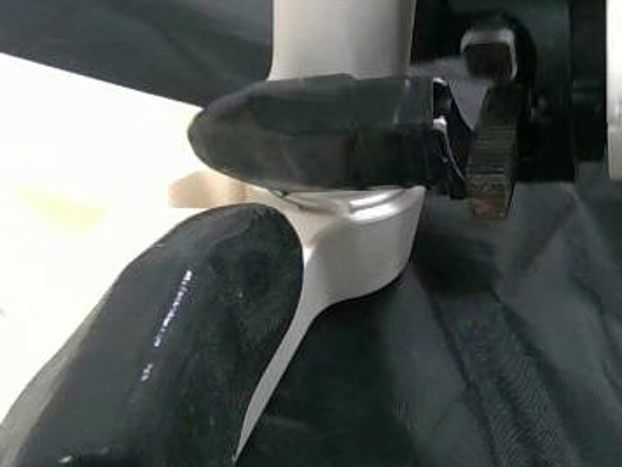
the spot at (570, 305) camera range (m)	0.208
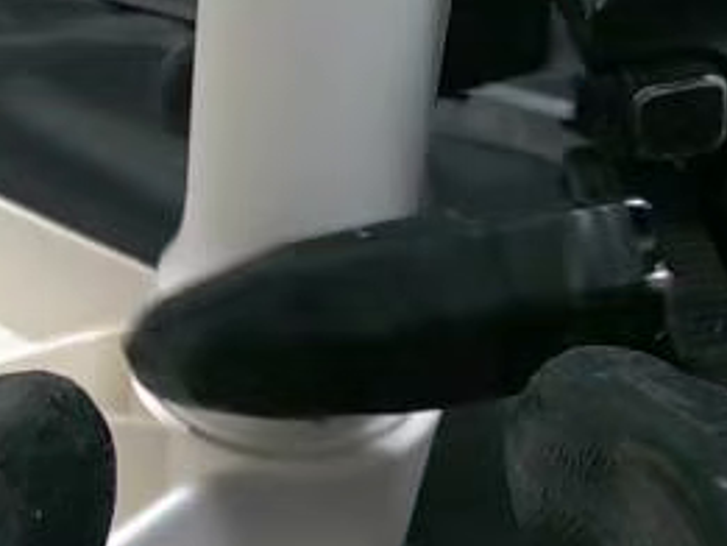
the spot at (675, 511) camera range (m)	0.074
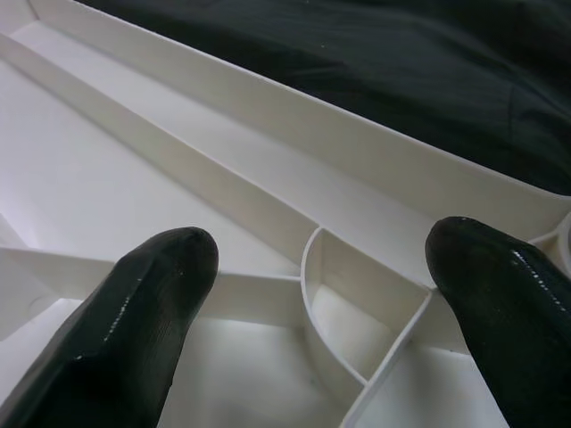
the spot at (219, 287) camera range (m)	0.114
